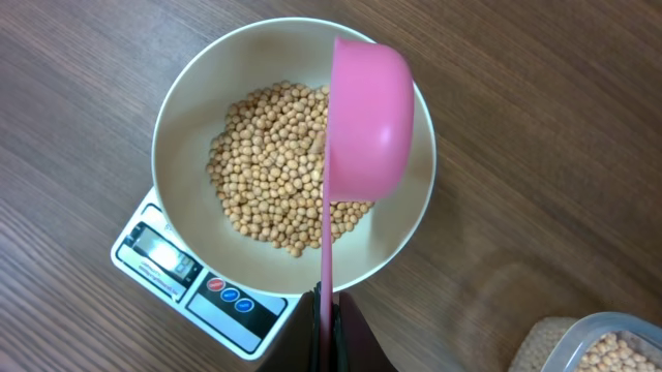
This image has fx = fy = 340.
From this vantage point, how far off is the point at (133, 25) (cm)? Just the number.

31.2

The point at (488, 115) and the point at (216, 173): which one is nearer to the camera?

point at (216, 173)

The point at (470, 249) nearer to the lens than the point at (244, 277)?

No

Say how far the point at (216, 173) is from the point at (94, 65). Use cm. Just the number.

17.9

